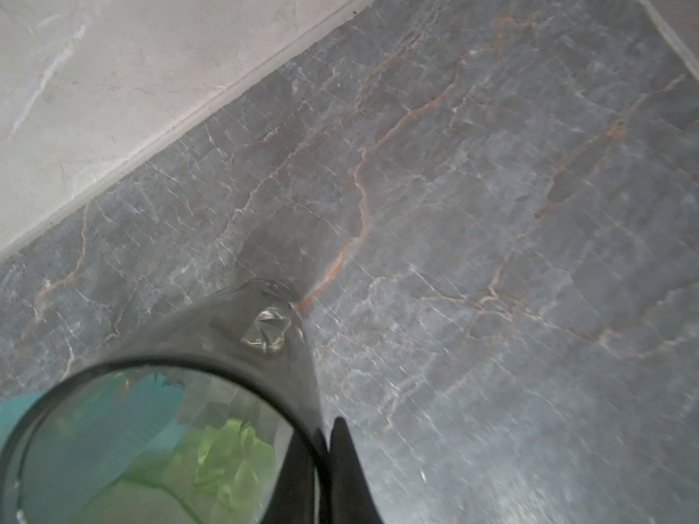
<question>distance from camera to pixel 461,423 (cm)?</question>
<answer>I'd say 20.0 centimetres.</answer>
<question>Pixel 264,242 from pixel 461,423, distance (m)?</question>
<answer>It's about 0.181 metres.</answer>
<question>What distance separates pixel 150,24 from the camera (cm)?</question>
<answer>Pixel 150,24 sits about 18.0 centimetres away.</answer>
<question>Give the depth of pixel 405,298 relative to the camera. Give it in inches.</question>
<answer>I'd say 8.2 inches.</answer>
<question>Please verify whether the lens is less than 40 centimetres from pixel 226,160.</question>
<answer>Yes.</answer>
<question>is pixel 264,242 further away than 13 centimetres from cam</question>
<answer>Yes.</answer>
